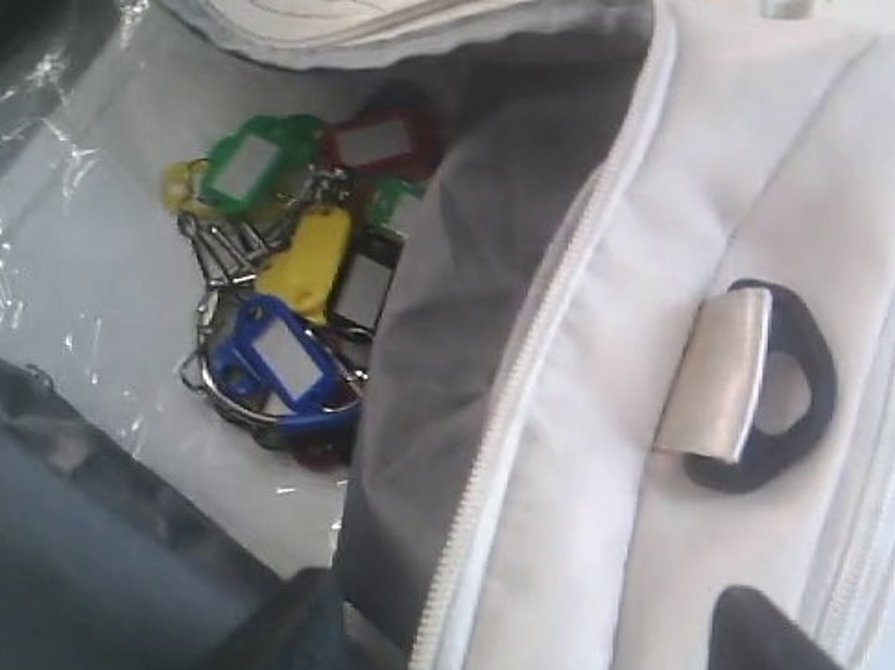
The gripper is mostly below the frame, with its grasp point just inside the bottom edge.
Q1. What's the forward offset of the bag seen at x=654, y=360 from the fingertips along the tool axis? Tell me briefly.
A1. Approx. 9.6 cm.

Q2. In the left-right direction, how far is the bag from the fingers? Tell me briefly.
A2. 3.0 cm right, approximately.

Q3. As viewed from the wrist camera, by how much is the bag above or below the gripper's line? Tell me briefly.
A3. 0.9 cm up.

